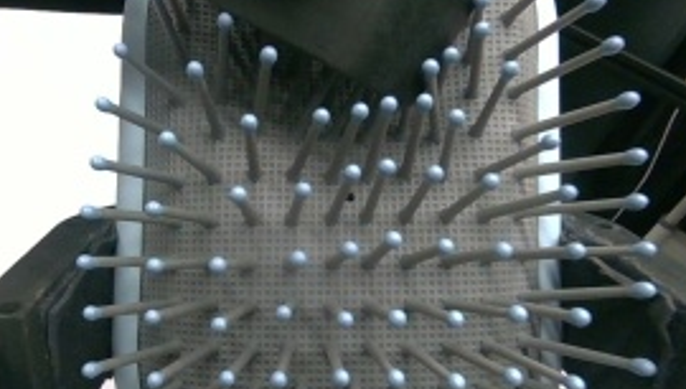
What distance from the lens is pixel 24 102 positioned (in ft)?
1.014

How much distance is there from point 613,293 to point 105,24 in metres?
0.464

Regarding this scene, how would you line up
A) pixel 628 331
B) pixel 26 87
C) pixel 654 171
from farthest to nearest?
pixel 654 171 > pixel 26 87 > pixel 628 331

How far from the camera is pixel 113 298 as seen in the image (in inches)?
3.12

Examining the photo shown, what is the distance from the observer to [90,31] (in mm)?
423

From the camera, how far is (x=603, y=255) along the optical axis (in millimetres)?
81

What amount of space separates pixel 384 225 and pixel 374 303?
12 mm

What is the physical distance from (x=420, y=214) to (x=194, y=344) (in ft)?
0.129

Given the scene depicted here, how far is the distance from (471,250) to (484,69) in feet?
0.091

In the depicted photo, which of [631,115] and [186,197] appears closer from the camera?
[186,197]

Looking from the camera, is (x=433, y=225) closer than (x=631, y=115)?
Yes

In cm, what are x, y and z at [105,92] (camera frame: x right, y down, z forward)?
(-15.7, -6.7, 35.4)

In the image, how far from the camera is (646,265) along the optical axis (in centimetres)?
7.9

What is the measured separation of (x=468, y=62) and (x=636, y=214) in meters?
1.672

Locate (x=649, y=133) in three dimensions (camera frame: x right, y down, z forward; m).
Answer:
(0.792, -0.156, 1.535)

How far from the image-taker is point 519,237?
86 mm

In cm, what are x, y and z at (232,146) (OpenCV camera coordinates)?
(-1.7, -0.7, 8.4)

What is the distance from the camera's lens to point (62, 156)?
28.4cm

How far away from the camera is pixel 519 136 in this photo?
8.7 centimetres

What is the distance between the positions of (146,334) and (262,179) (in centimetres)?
2.9

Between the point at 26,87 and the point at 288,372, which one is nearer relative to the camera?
the point at 288,372

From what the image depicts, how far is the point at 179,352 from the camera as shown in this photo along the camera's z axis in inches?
3.15

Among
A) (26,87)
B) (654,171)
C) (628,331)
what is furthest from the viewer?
(654,171)
